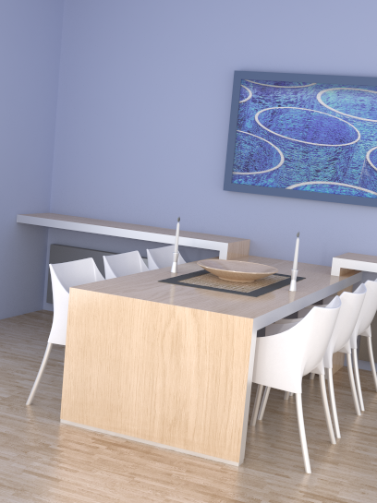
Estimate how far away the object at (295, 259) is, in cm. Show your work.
Edge pixels: (297, 232), (292, 291)
Physical span: about 34.1 cm
Apparent span = sqrt((297 - 292)^2 + (291 - 232)^2) = 59 px
Focal length: about 820 px
Distance = focal length * physical span / apparent span = 820 * 34.1 / 59 = 473.9 cm
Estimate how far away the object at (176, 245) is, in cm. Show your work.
Edge pixels: (180, 218), (173, 273)
Physical span: about 34.1 cm
Apparent span = sqrt((180 - 173)^2 + (273 - 218)^2) = 55 px
Distance = focal length * physical span / apparent span = 820 * 34.1 / 55 = 508.4 cm
